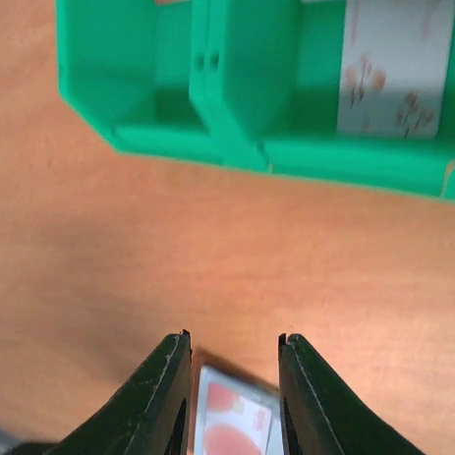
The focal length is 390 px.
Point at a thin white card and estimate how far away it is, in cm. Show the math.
Position in the image: (397, 31)
Edges: (343, 53), (447, 62)
Size in the image = √((447 - 343)² + (62 - 53)²) = 104 px
Physical size ≈ 5.3 cm
Depth = focal length × physical size / size in the image = 390 × 5.3 / 104 = 19.9 cm
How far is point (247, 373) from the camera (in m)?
0.303
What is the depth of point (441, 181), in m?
0.171
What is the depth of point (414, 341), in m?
0.228
